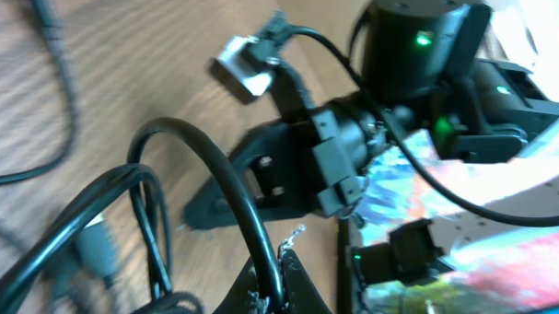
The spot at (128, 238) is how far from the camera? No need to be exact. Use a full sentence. The distance from the camera to the spot at (128, 238) comes out to 8 in.
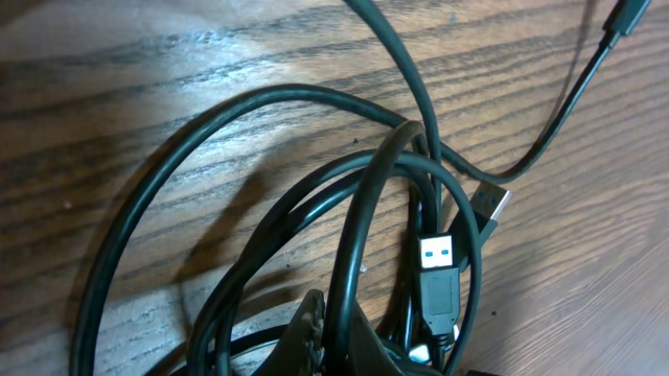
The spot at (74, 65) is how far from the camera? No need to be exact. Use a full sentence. The distance from the camera to the spot at (74, 65) comes out to 3 in.
